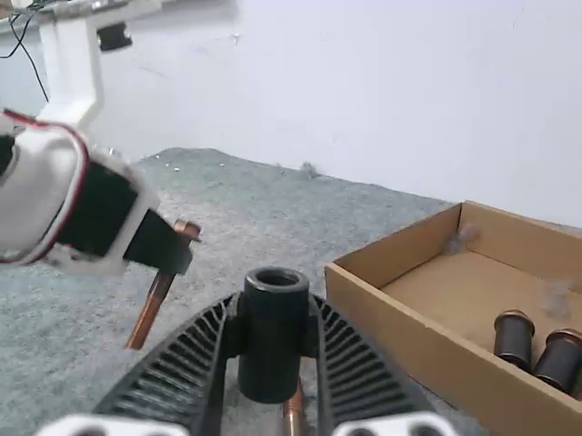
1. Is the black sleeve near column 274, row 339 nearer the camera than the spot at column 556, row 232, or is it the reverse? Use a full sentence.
Weighing the black sleeve near column 274, row 339 against the spot at column 556, row 232 for camera distance, the nearer is the black sleeve near column 274, row 339.
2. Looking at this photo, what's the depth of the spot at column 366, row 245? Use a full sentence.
The range from the camera to the spot at column 366, row 245 is 0.274 metres.
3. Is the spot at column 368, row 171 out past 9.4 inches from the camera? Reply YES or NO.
YES.
